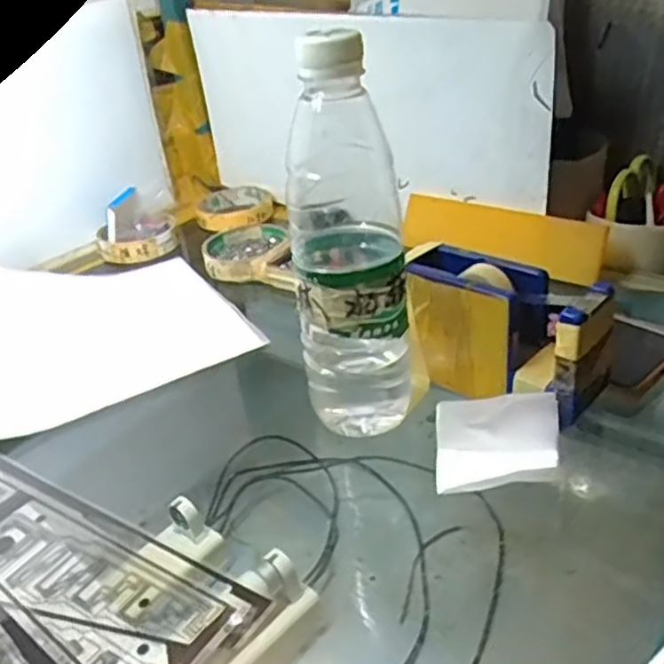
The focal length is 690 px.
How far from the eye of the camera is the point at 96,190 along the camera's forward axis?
2.466 feet

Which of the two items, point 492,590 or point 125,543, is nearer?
point 125,543

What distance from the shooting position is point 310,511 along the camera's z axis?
602mm

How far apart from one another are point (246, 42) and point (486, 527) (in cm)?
54.2

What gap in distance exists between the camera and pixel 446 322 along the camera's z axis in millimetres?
435

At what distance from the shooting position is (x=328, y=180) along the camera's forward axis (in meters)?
0.406

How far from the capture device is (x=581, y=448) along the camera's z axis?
0.632 meters

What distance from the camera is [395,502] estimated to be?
605 millimetres

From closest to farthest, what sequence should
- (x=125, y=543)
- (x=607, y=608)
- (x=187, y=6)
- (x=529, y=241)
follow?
(x=125, y=543)
(x=607, y=608)
(x=529, y=241)
(x=187, y=6)

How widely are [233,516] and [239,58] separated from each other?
18.95 inches

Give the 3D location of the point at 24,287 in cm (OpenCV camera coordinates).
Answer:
(-27.1, -3.9, 60.7)

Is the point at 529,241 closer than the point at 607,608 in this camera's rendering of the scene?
No

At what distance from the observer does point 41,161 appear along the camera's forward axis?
72.3cm

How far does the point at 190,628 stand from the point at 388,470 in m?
0.333

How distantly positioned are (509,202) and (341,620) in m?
0.379

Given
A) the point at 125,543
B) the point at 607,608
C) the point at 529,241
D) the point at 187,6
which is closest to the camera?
the point at 125,543

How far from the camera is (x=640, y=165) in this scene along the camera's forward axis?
0.601 meters

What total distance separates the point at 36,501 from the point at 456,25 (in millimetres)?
465

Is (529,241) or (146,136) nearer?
(529,241)

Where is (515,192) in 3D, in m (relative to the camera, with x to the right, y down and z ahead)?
(0.160, -0.122, 0.603)

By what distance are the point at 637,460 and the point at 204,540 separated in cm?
38.8

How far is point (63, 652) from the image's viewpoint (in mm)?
314

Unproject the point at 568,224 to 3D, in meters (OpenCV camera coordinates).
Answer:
(0.196, -0.089, 0.571)
